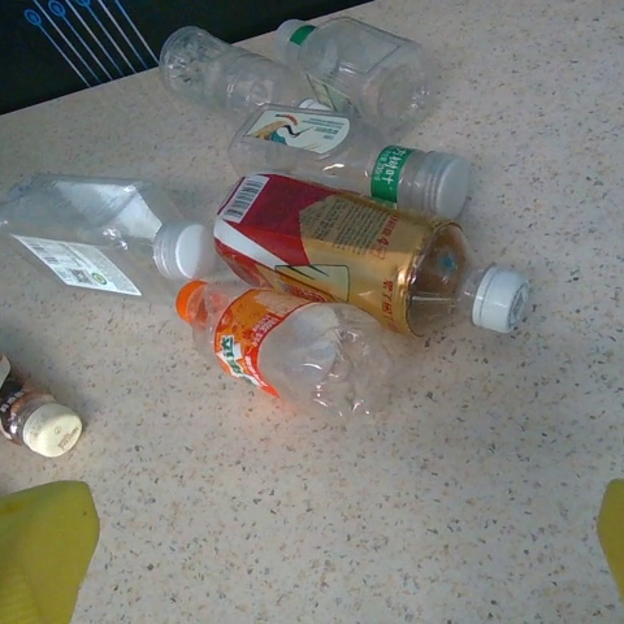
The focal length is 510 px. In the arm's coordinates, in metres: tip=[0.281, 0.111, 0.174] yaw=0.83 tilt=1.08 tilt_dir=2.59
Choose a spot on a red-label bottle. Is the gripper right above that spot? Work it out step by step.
Red-label bottle: pixel (337, 247)
Going straight down, the gripper lands at: (472, 590)
Error right in the picture ~ -0.038 m
Error up in the picture ~ 0.154 m
Picture right, in the arm's axes = (cos(yaw), sin(yaw)) = (cos(0.83), sin(0.83)) = (0.675, 0.738)
Picture up, in the arm's axes = (-sin(yaw), cos(yaw)) = (-0.738, 0.675)
Move = error right * picture right + error up * picture up = -0.038 * (0.675, 0.738) + 0.154 * (-0.738, 0.675) = (-0.139, 0.076) m
Target = tip + move = (0.281, 0.111) + (-0.139, 0.076) = (0.142, 0.187) m
Length of the move = sqrt((-0.139)**2 + 0.076**2) = 0.158 m
Lined up (within 0.02 m)? 0.158 >= 0.02, so no
